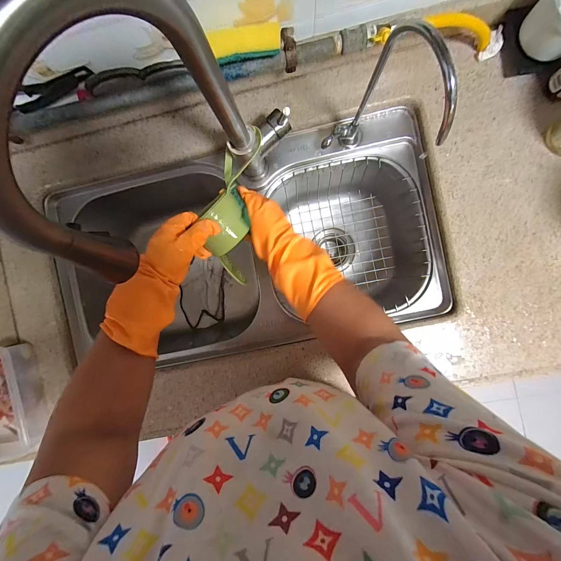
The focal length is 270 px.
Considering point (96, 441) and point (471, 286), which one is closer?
point (96, 441)

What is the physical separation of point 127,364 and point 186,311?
421mm

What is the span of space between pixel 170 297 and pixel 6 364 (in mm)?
356

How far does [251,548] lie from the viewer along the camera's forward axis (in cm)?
16.7

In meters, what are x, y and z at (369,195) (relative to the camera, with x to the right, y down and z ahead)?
(0.193, -0.183, 0.588)

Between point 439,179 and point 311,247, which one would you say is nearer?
point 311,247

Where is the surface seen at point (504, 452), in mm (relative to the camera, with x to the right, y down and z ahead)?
(138, 106, 167)

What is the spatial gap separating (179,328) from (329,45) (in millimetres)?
628

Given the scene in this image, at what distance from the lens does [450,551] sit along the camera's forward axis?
0.443 ft

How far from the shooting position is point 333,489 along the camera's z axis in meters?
0.174

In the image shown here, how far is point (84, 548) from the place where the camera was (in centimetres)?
17.9

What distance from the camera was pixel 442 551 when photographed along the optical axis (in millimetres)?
137

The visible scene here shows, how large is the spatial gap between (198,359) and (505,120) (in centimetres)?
66.7

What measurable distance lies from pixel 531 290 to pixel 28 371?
905 millimetres

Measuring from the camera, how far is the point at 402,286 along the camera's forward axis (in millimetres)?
623

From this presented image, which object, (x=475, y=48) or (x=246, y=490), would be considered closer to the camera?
(x=246, y=490)

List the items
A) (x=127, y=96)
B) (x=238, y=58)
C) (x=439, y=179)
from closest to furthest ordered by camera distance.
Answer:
(x=238, y=58) < (x=127, y=96) < (x=439, y=179)

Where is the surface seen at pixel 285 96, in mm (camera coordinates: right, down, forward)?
(9, -326, 482)

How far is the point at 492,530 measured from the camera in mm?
136

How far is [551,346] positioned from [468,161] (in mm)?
341

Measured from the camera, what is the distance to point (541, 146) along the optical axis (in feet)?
1.440

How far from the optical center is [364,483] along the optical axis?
16.6cm

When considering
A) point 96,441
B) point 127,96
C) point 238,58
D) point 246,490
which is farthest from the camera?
point 127,96
